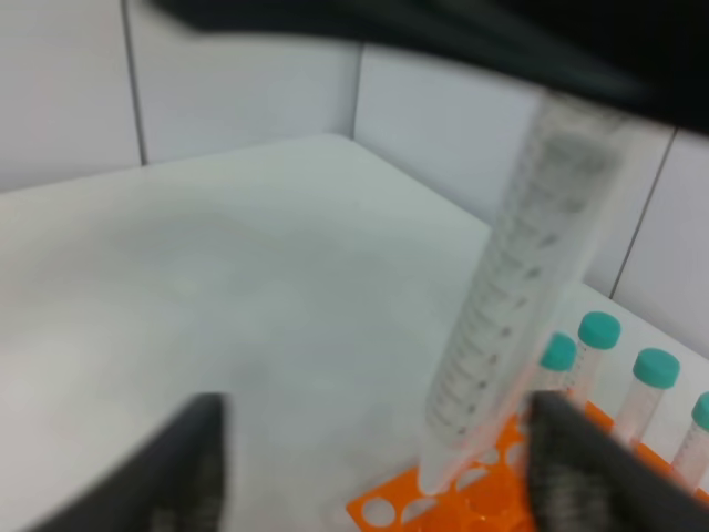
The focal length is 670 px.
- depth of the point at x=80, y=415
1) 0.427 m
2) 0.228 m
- 1) 0.427 m
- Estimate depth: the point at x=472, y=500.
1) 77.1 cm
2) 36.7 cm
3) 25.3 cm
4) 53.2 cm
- 2) 36.7 cm
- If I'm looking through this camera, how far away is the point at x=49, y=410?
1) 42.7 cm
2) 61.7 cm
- 1) 42.7 cm
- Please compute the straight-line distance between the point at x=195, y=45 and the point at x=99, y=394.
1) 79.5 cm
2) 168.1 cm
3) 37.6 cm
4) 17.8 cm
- 3) 37.6 cm
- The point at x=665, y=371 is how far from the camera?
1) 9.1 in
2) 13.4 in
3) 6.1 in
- 2) 13.4 in
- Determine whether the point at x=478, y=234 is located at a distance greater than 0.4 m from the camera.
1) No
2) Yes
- 2) Yes
